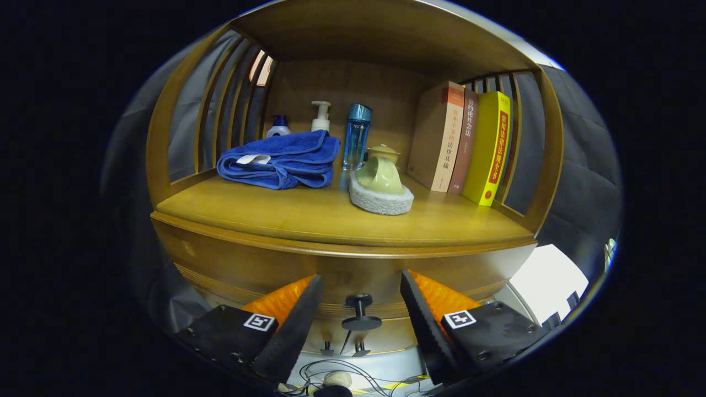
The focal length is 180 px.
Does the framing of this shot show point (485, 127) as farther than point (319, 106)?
No

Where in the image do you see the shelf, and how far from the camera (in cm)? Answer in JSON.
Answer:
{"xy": [309, 212], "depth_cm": 18.0}

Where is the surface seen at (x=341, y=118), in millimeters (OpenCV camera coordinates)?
(-45, -261, 421)

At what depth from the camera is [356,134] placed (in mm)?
390

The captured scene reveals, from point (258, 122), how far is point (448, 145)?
45.9 centimetres

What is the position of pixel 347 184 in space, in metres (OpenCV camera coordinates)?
(-0.017, -0.039, 0.292)

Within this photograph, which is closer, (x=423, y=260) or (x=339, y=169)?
(x=423, y=260)

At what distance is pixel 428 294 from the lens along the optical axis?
0.334 feet

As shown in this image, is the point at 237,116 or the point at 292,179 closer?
the point at 292,179

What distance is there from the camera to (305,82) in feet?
1.189

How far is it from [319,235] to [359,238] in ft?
0.111

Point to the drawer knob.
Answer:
(359, 312)

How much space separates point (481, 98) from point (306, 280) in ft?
1.544

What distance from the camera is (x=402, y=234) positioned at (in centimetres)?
16.3

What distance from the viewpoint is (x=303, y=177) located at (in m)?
0.240

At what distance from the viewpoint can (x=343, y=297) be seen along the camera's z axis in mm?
149

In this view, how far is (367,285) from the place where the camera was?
145mm

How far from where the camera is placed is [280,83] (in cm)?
35.2

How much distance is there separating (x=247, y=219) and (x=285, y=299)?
3.75 inches
